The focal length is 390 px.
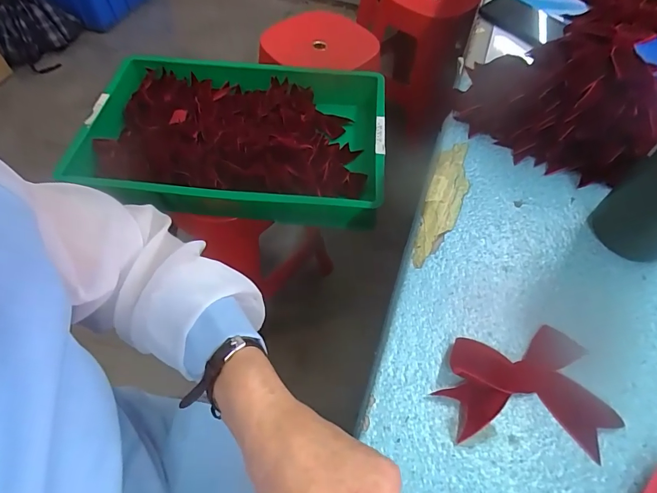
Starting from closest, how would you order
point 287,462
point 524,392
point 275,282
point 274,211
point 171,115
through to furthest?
point 287,462
point 524,392
point 274,211
point 171,115
point 275,282

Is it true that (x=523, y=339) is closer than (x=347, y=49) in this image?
Yes

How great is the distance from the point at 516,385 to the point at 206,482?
0.29 meters

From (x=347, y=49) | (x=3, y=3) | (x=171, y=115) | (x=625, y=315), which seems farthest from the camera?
(x=3, y=3)

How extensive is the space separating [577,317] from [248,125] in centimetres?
63.0

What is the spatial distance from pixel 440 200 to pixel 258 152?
37.5 centimetres

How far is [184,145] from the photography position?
727 mm

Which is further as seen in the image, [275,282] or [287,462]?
[275,282]

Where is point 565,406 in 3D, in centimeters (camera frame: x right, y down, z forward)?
(19.2, 12.9, 31.8)

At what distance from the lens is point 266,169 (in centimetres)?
69.3

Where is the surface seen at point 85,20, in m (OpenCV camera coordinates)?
(-1.123, -1.040, 1.809)

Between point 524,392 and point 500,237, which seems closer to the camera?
point 524,392

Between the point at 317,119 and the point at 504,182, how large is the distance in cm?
48.9

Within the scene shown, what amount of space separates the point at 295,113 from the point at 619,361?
27.08 inches

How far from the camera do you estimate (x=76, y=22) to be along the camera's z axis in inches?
69.50

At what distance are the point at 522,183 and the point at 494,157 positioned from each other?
4.9cm

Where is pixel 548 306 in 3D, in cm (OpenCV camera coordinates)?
(20.8, 5.7, 37.1)

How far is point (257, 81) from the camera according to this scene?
86.1 centimetres

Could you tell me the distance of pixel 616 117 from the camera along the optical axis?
40.2 cm

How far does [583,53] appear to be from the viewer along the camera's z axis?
41.9 cm

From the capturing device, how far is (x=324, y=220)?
0.70m

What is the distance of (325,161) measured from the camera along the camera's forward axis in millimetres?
746

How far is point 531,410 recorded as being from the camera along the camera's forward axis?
0.32m
